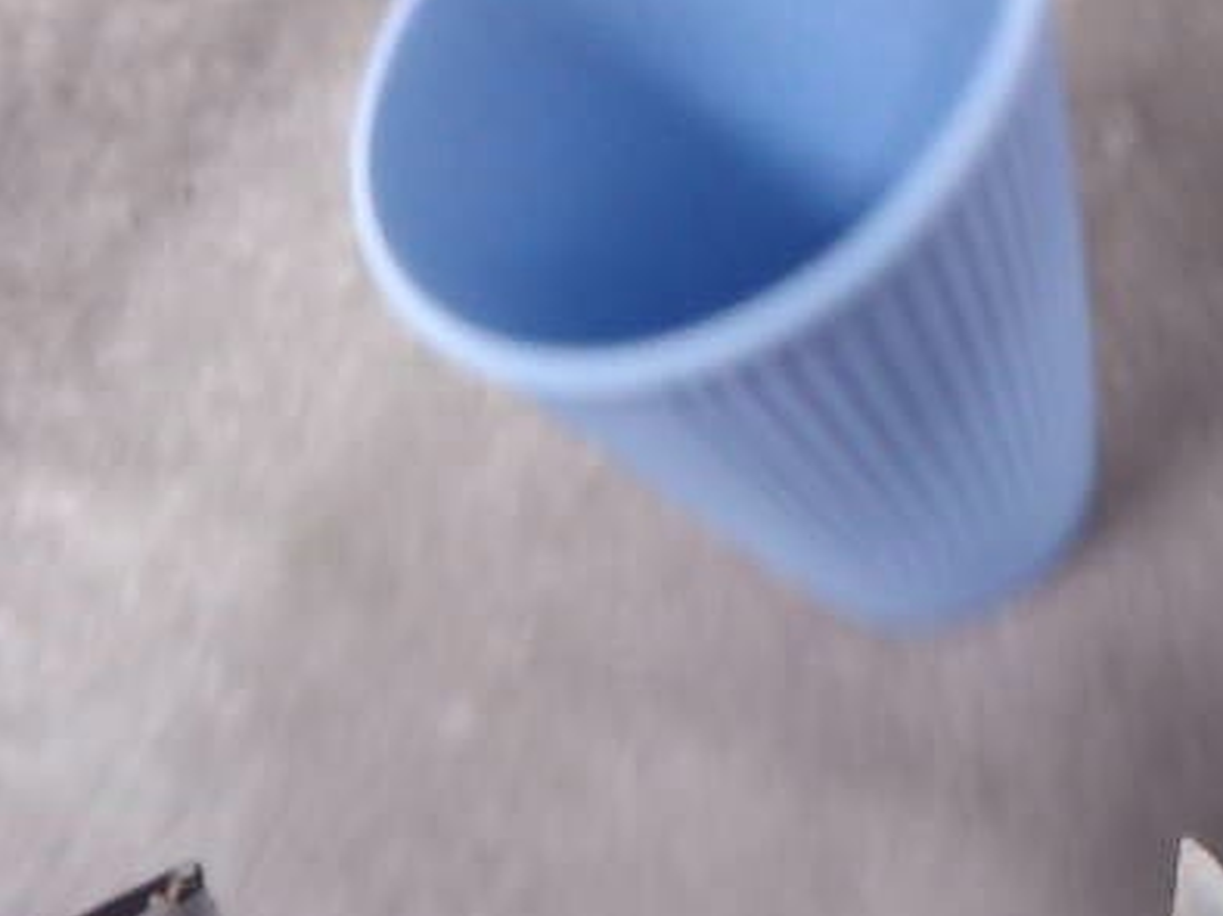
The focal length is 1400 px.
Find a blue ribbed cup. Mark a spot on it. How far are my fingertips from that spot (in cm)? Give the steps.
Where the fingertips would meet: at (709, 905), depth ≈ 13.4 cm
Blue ribbed cup: at (709, 166), depth ≈ 20.7 cm
Ahead = object depth − fingertip depth = 20.7 − 13.4 = 7.3 cm
Right of the fingertips ≈ 0.0 cm
Down from the fingertips ≈ -9.5 cm
Distance = √(ahead² + right² + down²) = √(7.3² + 0.0² + (-9.5)²) = 12.0 cm
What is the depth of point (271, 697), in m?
0.283
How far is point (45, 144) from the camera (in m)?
0.382
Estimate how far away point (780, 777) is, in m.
0.233
